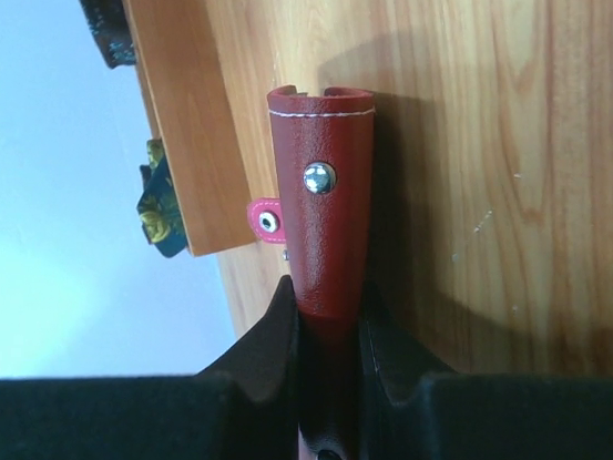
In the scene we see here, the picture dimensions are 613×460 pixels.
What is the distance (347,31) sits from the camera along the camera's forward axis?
139 mm

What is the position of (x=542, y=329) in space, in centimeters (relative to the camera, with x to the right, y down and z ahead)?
(4.6, 2.0, 9.1)

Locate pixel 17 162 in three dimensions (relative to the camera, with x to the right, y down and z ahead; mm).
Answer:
(-365, -86, 629)

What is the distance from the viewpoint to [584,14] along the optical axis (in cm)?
6.6

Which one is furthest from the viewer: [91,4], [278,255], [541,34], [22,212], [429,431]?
[22,212]

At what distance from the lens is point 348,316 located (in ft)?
0.356

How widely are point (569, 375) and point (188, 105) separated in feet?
0.981

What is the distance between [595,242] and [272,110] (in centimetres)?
6.6

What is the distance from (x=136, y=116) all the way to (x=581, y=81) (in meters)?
0.666

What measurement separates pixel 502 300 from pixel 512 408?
0.244 feet

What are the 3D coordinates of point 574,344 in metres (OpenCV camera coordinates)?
(0.049, 0.021, 0.083)

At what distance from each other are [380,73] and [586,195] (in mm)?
69

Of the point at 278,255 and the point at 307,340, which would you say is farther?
the point at 278,255

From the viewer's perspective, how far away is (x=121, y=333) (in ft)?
2.346

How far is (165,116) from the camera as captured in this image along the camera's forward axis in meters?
0.327

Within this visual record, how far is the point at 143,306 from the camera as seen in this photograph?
71.8cm

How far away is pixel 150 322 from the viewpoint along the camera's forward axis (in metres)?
0.725

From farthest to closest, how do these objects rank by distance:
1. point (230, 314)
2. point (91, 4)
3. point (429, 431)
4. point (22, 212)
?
point (230, 314) → point (22, 212) → point (91, 4) → point (429, 431)

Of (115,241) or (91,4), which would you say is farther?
(115,241)

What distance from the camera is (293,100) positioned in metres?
0.095

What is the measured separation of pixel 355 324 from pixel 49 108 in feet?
2.109

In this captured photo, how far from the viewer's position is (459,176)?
0.344 ft

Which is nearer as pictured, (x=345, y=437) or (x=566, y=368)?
(x=566, y=368)
